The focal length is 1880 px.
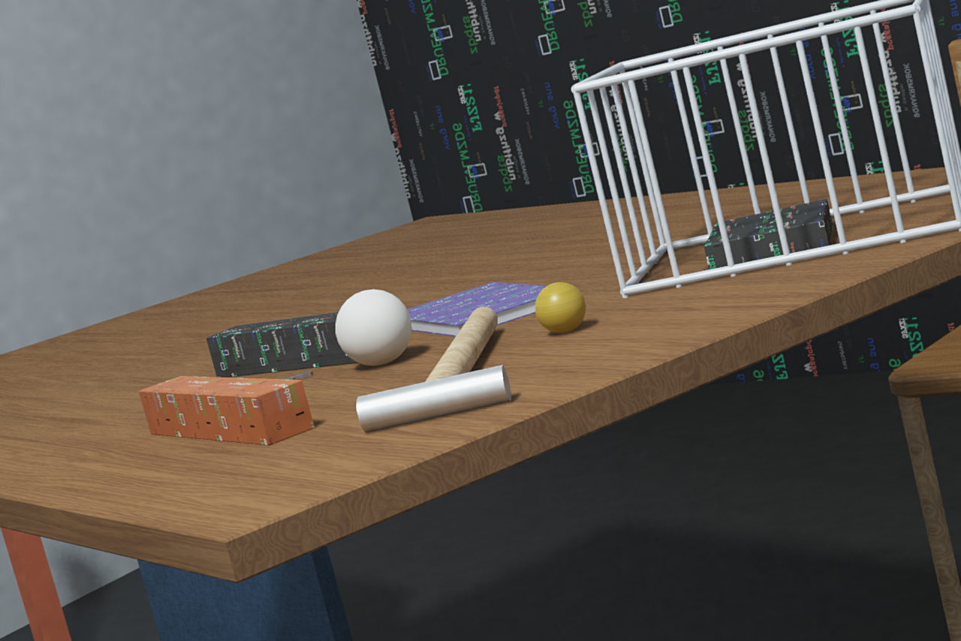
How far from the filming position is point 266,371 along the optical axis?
1762 mm

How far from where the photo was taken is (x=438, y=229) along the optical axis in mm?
2610

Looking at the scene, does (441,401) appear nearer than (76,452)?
Yes

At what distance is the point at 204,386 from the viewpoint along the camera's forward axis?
1.528m

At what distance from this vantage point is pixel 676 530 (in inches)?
144.15

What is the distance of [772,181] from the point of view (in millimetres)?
1624

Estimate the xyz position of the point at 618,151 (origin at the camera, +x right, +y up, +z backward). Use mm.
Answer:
(129, 158, -1761)

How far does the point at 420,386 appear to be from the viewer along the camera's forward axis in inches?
53.98

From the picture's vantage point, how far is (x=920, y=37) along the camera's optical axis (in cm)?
156.5

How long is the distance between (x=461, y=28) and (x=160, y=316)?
2.705m

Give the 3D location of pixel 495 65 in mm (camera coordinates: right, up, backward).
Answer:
(38, 670, -4954)

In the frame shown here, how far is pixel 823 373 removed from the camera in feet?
15.126

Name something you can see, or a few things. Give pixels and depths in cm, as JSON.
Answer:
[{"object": "hammer", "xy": [443, 383], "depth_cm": 136.6}, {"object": "box", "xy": [277, 346], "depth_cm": 174.5}]

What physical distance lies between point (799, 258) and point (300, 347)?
459 mm

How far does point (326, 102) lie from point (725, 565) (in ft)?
7.021

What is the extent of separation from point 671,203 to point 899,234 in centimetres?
66.2

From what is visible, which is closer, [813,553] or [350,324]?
[350,324]

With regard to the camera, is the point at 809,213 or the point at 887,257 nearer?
the point at 887,257
